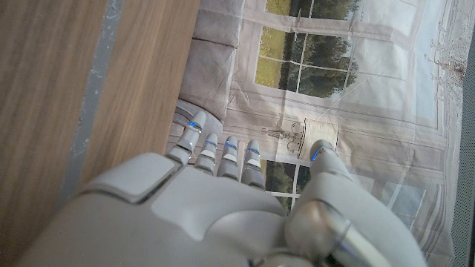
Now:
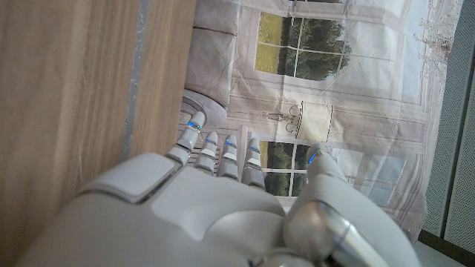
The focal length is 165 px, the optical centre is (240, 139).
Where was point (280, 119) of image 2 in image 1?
[280, 137]
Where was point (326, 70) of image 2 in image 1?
[331, 86]
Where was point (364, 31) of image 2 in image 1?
[371, 48]
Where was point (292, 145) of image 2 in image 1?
[293, 166]
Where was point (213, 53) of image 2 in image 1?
[211, 65]
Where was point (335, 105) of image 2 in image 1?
[341, 124]
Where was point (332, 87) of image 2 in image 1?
[337, 105]
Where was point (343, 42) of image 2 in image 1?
[349, 59]
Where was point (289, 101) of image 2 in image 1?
[291, 117]
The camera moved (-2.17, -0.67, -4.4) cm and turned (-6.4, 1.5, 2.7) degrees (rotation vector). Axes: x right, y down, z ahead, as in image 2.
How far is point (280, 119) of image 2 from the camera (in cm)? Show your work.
In image 1: (280, 137)
Lens distortion: small
Without the rotation = (280, 137) rotated by (6.4, -1.5, -2.7) degrees = (275, 117)
Shift in x = 275 - 280 = -5 px, too small to triangulate
Estimated depth ~ 51.4 cm
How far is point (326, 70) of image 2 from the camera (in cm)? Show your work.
In image 1: (331, 86)
Lens distortion: small, but non-square pixels can throw off triangulation
Estimated depth ~ 49.9 cm
